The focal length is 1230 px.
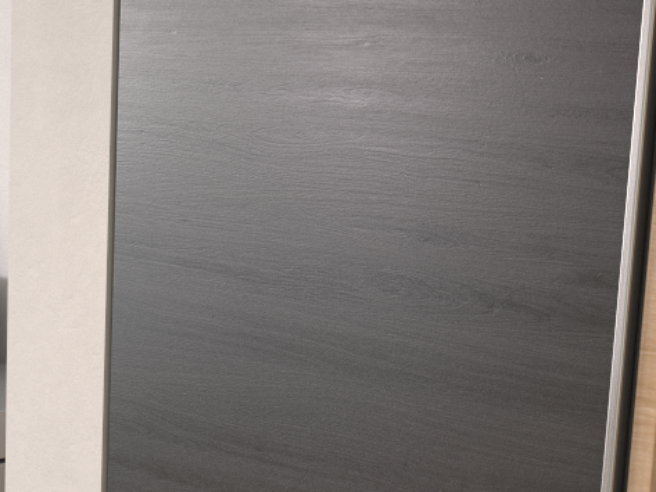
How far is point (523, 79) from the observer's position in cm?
114

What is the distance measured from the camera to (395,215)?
3.98 feet

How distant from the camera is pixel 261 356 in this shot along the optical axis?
51.4 inches

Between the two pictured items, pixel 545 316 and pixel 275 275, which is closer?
pixel 545 316

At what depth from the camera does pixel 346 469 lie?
1.26m

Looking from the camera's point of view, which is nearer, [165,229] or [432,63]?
[432,63]

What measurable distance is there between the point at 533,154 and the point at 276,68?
0.96 ft

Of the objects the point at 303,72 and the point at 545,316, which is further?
the point at 303,72

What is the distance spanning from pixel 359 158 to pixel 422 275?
13 centimetres

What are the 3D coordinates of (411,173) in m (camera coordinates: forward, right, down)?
(1.20, 0.08, -0.07)

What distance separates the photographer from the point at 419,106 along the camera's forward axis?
46.9 inches

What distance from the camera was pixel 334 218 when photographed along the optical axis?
4.09ft

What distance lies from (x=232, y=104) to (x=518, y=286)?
36cm

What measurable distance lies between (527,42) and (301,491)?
52cm

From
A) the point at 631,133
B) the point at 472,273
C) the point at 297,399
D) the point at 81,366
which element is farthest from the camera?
the point at 81,366

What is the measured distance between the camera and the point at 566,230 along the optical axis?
1128 millimetres

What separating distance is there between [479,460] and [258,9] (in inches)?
20.1

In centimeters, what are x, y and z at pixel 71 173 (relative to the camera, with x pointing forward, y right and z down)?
(141, -29, -8)

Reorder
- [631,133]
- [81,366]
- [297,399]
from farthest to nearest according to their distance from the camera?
[81,366], [297,399], [631,133]

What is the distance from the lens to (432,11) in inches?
46.4

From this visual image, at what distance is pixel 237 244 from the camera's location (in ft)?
4.29

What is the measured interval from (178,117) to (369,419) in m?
0.39

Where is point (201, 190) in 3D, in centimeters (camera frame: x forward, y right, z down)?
(133, -14, -6)
